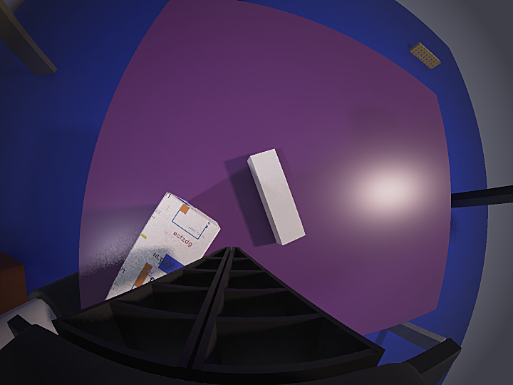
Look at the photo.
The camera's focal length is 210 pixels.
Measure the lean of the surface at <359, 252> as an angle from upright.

90 degrees

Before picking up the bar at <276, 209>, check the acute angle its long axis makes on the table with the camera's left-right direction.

70 degrees

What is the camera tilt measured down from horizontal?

76 degrees

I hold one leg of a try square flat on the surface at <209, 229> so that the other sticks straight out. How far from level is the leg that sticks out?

90 degrees

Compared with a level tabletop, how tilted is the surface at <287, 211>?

0 degrees

